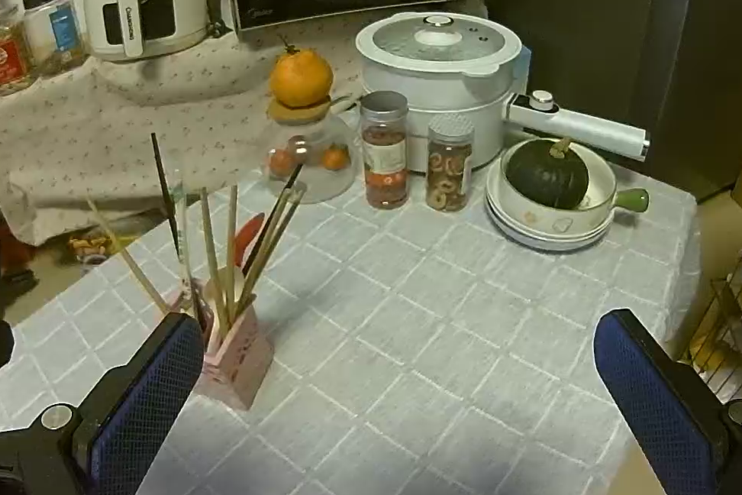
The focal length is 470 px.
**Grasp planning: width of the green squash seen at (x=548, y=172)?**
10.0 centimeters.

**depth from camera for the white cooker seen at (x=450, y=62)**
57.6 centimeters.

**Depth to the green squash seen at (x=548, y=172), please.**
52.6 centimeters.

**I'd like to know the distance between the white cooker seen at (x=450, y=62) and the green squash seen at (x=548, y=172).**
18.2 centimeters.

